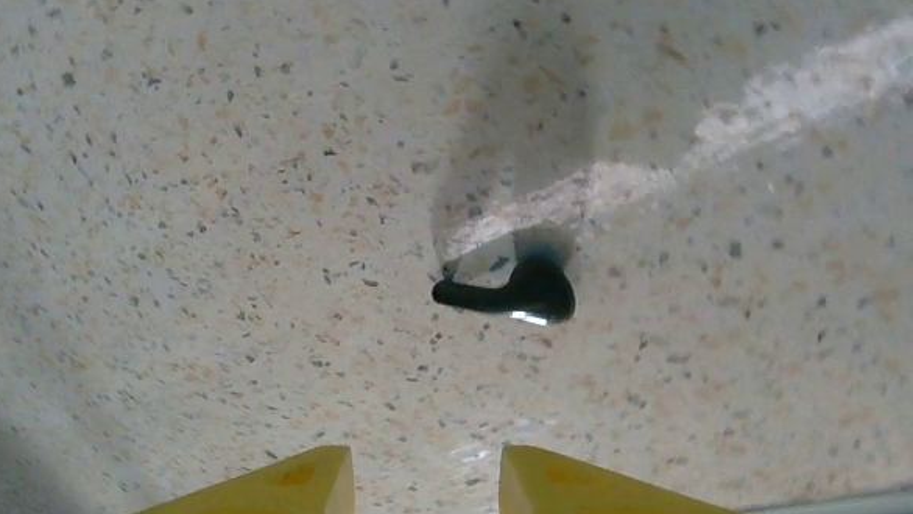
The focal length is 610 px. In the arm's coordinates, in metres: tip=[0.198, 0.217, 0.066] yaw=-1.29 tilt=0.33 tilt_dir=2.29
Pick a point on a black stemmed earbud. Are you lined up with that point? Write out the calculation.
Black stemmed earbud: pixel (508, 292)
Going straight down, the gripper lands at: (491, 289)
Error right in the picture ~ 0.004 m
Error up in the picture ~ 0.000 m
Picture right, in the arm's axes = (cos(yaw), sin(yaw)) = (cos(-1.29), sin(-1.29)) = (0.277, -0.961)
Picture up, in the arm's axes = (-sin(yaw), cos(yaw)) = (0.961, 0.277)
Move = error right * picture right + error up * picture up = 0.004 * (0.277, -0.961) + 0.000 * (0.961, 0.277) = (0.001, -0.004) m
New position = tip + move = (0.198, 0.217) + (0.001, -0.004) = (0.199, 0.213) m
Length of the move = sqrt(0.001**2 + (-0.004)**2) = 0.004 m
Lined up (within 0.02 m)? 0.004 < 0.02, so yes
